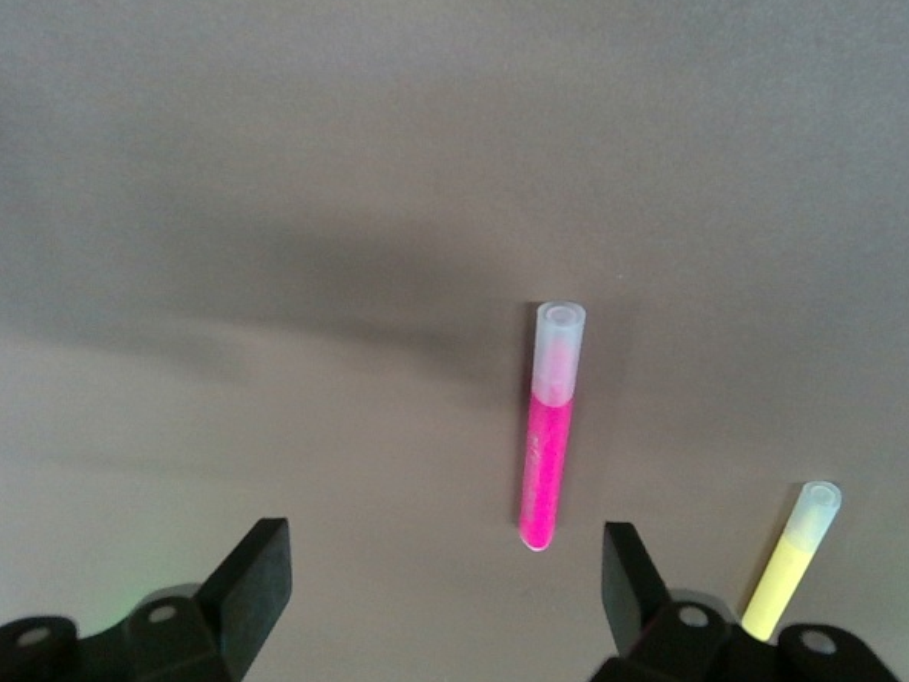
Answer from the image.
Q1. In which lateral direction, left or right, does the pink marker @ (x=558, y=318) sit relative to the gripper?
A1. right

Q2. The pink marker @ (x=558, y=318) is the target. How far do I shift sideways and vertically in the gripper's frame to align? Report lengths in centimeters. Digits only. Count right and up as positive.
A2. 3.6, 6.6

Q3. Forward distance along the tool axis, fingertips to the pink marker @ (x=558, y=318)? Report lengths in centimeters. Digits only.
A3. 4.0

